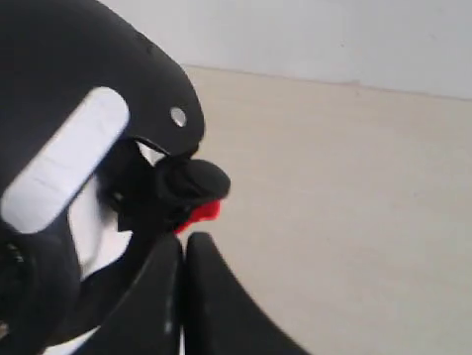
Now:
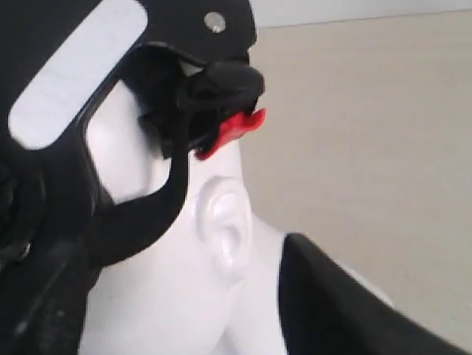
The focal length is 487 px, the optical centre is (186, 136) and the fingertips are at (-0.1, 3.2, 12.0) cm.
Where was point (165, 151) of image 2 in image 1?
[122, 224]
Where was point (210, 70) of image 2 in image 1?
[190, 171]
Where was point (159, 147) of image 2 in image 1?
[115, 219]
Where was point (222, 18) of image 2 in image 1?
[183, 113]
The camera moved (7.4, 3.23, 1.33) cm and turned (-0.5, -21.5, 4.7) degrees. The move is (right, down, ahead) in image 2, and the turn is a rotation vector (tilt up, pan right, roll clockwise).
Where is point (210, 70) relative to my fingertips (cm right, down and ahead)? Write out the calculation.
In image 1: (190, 171)
Lens distortion: small
With the camera's turn undone = (190, 171) rotated by (0.5, 21.5, -4.7) degrees = (385, 161)
Shift in x = 385 - 210 = 175 px
Pixels from centre = 385 - 186 = 199 px
Depth = (focal length * move right - pixels from centre * move ahead) / shift = (487 * 7.4 - 199 * 1.33) / 175 = (3603.8 - 264.67) / 175 = 3339.13 / 175 = 19.1 cm
Right of the camera = (x - centre x) * depth / focal length = (210 - 186) * 19.1 / 487 = 0.9 cm
Down from the camera = (y - centre y) * depth / focal length = (70 - 136) * 19.1 / 487 = -2.6 cm
From the fingertips = (right, down, depth) - fingertips = (0.9, -2.6, 19.1) - (-0.1, 3.2, 12.0) = (1.0, -5.8, 7.1) cm
Between the fingers? no
